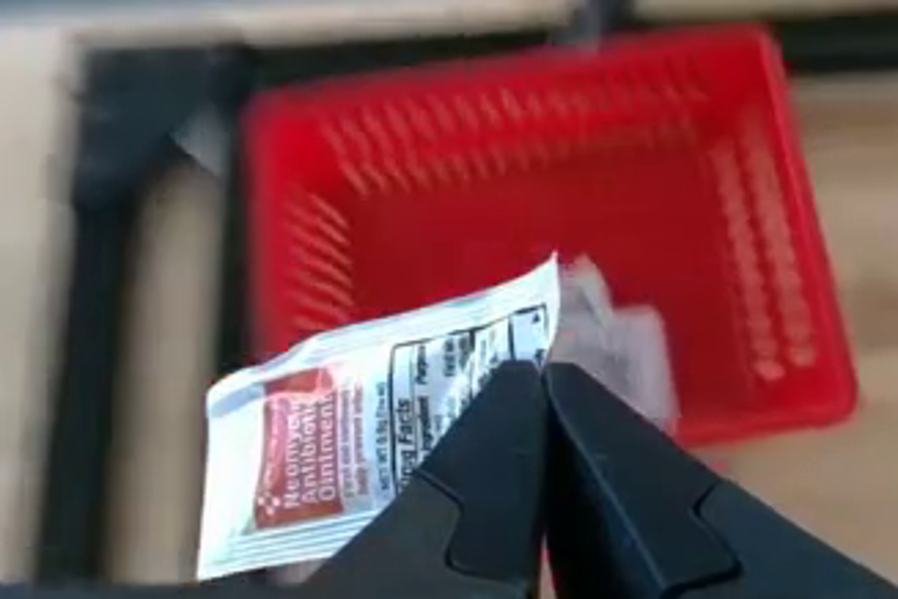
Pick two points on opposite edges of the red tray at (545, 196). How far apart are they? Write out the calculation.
True size ~ 15.4 cm
Opposite edges: (253, 304), (817, 216)
Size in pixels = sqrt((817 - 253)**2 + (304 - 216)**2) = 571 px
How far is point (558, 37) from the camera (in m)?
0.311
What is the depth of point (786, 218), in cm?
24.7
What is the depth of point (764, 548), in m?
0.064
